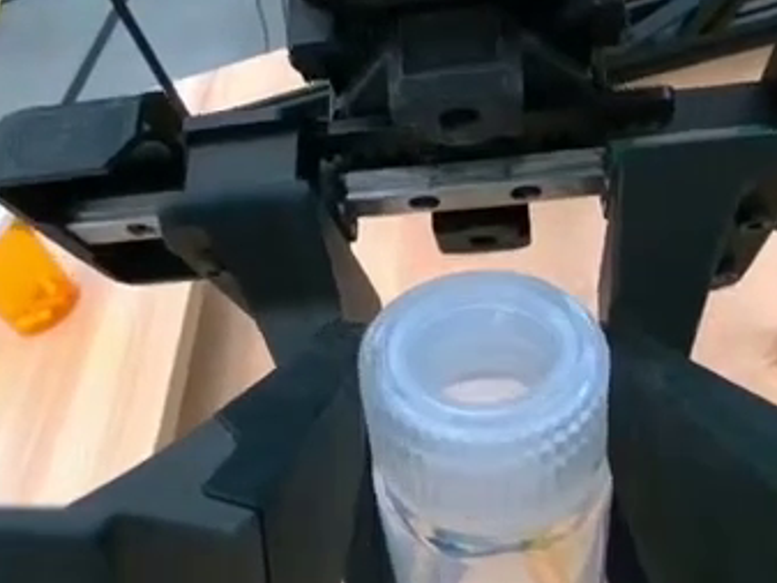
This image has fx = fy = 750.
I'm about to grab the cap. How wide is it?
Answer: 30 mm
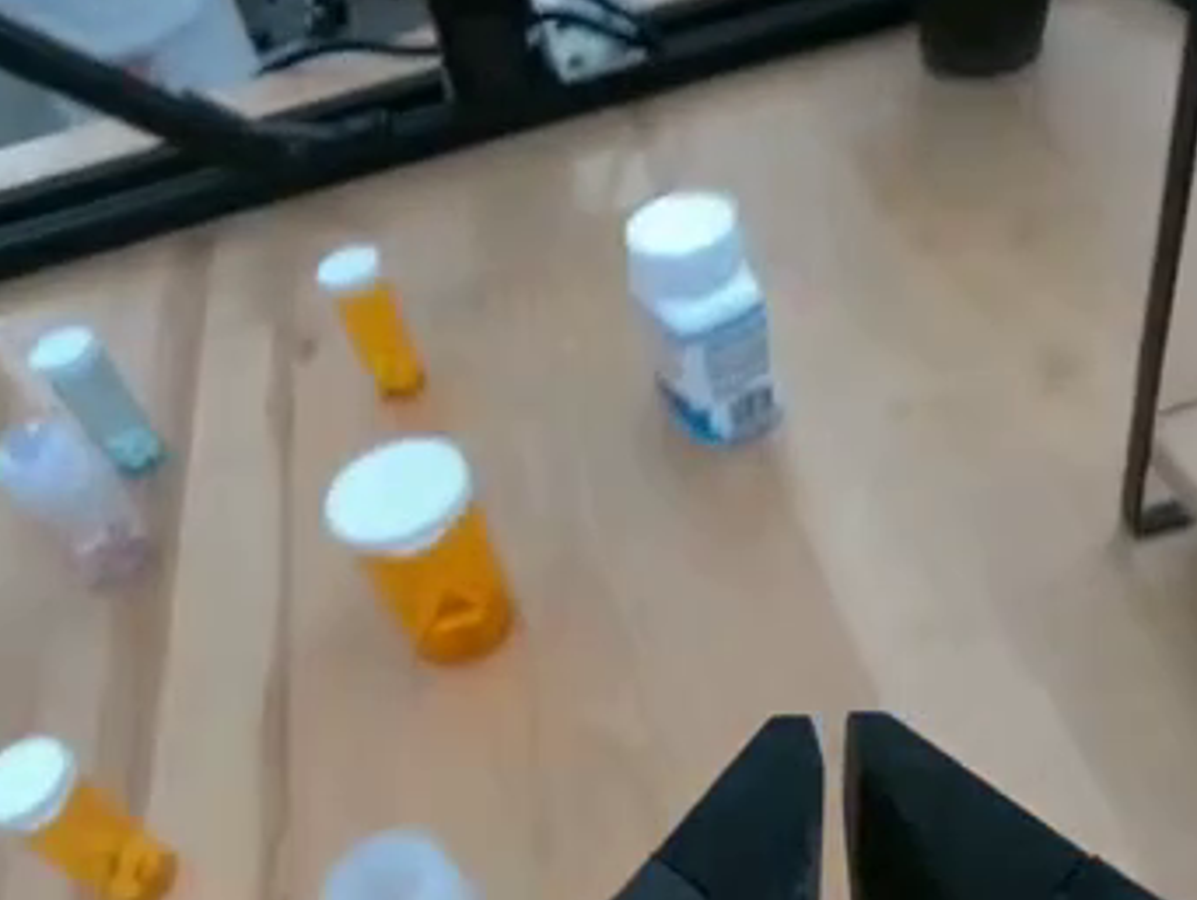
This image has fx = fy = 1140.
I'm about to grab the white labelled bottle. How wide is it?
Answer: 39 mm
